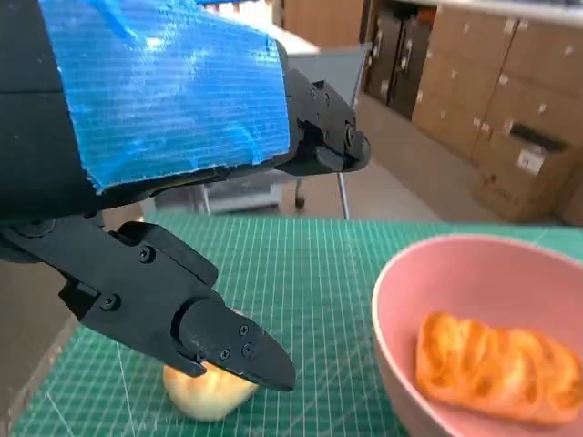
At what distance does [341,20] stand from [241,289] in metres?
3.153

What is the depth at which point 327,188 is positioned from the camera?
1818 millimetres

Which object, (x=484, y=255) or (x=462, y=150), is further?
(x=462, y=150)

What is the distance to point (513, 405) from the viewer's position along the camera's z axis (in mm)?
229

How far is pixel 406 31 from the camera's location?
258.8cm

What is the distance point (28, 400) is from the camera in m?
0.260

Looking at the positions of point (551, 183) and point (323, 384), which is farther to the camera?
point (551, 183)

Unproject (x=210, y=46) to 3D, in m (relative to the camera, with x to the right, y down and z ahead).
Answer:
(-0.015, -0.033, 0.068)

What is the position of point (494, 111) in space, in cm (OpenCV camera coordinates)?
(110.9, -59.5, 192.8)

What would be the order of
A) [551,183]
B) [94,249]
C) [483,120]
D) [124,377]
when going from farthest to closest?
[483,120], [551,183], [124,377], [94,249]

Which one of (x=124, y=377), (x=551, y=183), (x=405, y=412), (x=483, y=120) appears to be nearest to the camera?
(x=405, y=412)

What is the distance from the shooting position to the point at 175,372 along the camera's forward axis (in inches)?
9.56

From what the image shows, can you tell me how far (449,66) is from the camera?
218.5 cm

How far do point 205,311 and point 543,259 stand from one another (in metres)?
0.289

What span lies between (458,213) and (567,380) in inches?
63.68

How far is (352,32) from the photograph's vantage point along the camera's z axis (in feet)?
9.796

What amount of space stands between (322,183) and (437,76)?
117.0 cm

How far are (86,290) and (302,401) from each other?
237 mm

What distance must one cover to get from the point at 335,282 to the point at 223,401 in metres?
0.175

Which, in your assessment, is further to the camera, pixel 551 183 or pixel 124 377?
pixel 551 183

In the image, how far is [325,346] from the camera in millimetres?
312

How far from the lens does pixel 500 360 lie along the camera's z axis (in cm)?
23.7

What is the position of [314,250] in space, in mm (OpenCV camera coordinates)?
(28, 35, 419)
